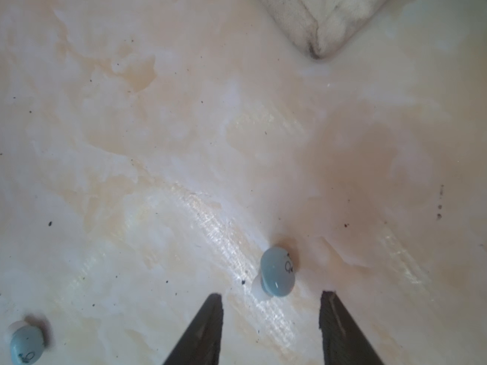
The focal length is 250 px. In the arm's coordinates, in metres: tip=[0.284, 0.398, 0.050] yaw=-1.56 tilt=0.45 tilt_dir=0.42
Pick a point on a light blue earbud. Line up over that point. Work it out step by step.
Light blue earbud: pixel (275, 264)
Going straight down, the gripper lands at: (278, 281)
Gap right in the image ≈ -0.002 m
Gap up in the image ≈ 0.007 m
Image right, in the arm's axes = (cos(yaw), sin(yaw)) = (cos(-1.56), sin(-1.56)) = (0.011, -1.000)
Image up, in the arm's axes = (-sin(yaw), cos(yaw)) = (1.000, 0.011)
Move = gap right · image right + gap up · image up = -0.002 · (0.011, -1.000) + 0.007 · (1.000, 0.011) = (0.007, 0.002) m
Goal = tip + move = (0.284, 0.398) + (0.007, 0.002) = (0.291, 0.400) m
Length of the move = √(0.007² + 0.002²) = 0.007 m
Lined up already (within 0.02 m)? 0.007 < 0.02, so yes
